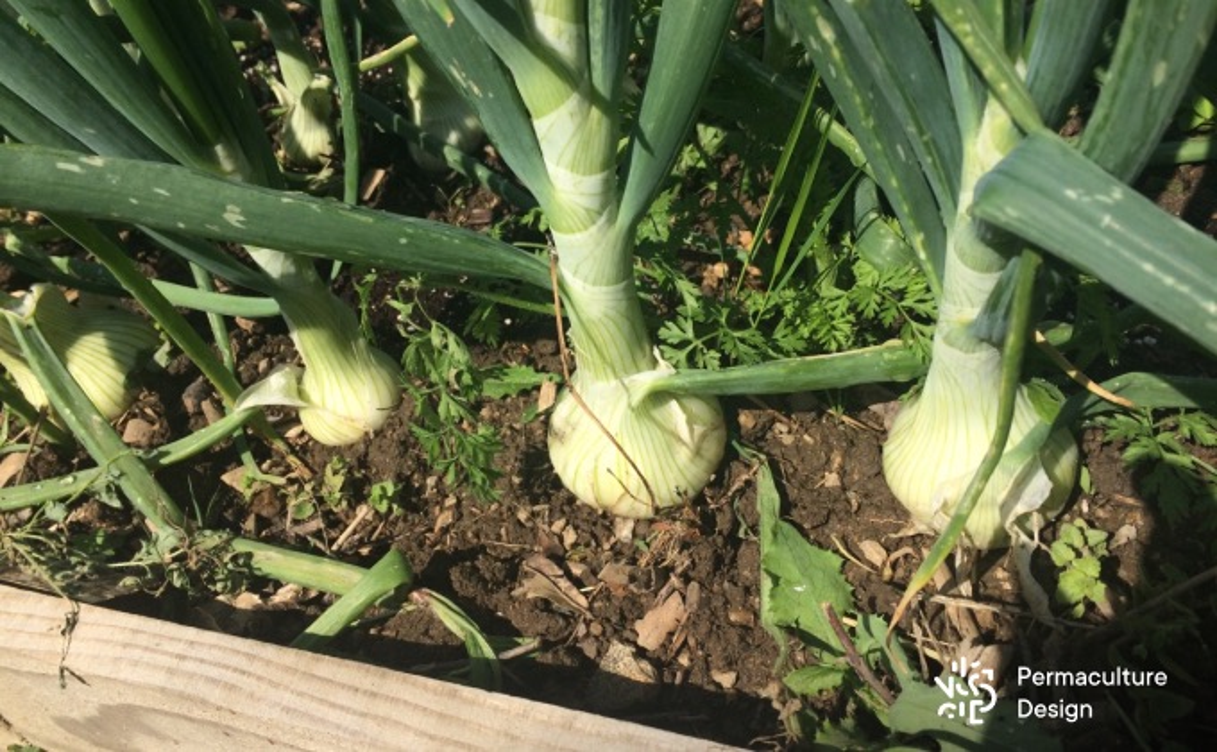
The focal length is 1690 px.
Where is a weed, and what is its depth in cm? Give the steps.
Position in the image: (1171, 464)
Edge pixels: (1135, 412), (1216, 555)
Size in pixels = √((1216 - 1135)² + (555 - 412)²) = 164 px
True size ≈ 7.8 cm
Distance = focal length · true size / size in pixels = 1690 · 7.8 / 164 = 80.4 cm
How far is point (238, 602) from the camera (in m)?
0.87
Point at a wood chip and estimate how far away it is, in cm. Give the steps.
Position in the image: (550, 584)
Edge pixels: (521, 568), (589, 611)
Size in pixels = √((589 - 521)² + (611 - 568)²) = 80 px
True size ≈ 4.1 cm
Distance = focal length · true size / size in pixels = 1690 · 4.1 / 80 = 86.6 cm
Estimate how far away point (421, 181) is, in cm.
103.1
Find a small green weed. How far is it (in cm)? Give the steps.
Position in the image: (795, 314)
Edge pixels: (659, 332), (931, 303)
Size in pixels = √((931 - 659)² + (332 - 303)²) = 274 px
True size ≈ 13.5 cm
Distance = focal length · true size / size in pixels = 1690 · 13.5 / 274 = 83.3 cm
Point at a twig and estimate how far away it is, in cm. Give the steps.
Position in the image: (575, 393)
Edge pixels: (550, 251), (652, 512)
Size in pixels = √((652 - 550)² + (512 - 251)²) = 280 px
True size ≈ 13.0 cm
Distance = focal length · true size / size in pixels = 1690 · 13.0 / 280 = 78.5 cm
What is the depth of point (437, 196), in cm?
101.9
